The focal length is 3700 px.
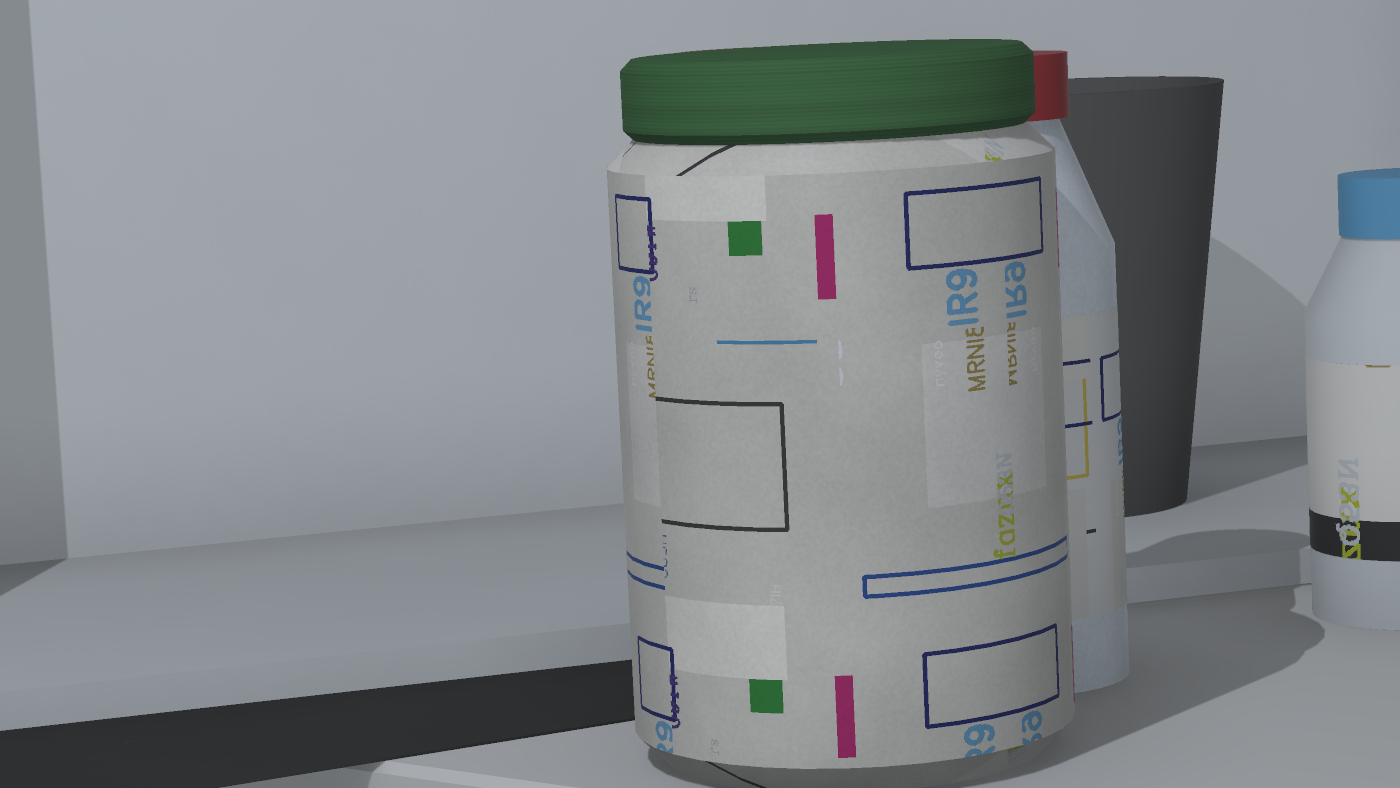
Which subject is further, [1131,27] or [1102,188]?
[1131,27]

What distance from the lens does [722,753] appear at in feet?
2.207

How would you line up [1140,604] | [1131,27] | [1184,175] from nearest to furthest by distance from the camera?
[1140,604] → [1184,175] → [1131,27]

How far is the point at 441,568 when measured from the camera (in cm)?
87.8

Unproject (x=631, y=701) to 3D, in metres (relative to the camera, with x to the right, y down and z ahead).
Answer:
(-0.014, 0.063, 0.757)

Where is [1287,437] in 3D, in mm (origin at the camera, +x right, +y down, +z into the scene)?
(162, 12, 1022)

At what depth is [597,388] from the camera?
0.957 meters

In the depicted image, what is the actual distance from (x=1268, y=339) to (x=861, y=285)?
0.386 metres

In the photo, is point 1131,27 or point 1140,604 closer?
point 1140,604

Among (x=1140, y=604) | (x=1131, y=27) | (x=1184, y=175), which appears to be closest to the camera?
(x=1140, y=604)

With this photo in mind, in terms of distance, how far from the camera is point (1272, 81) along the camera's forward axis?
100.9 centimetres

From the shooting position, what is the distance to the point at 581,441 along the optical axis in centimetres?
95.8

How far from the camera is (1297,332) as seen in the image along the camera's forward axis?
1020mm

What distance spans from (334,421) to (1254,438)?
0.259 m

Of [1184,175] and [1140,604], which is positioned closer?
[1140,604]

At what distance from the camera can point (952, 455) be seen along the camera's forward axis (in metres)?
0.661

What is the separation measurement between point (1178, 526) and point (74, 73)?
290 mm

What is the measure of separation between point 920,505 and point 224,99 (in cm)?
31.7

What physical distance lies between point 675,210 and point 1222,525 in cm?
26.5

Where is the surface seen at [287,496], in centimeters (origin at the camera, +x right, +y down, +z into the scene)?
(-10.4, 2.6, 93.4)

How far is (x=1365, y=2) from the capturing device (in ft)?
3.332

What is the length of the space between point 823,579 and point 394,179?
0.304m

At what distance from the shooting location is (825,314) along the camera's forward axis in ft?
2.145
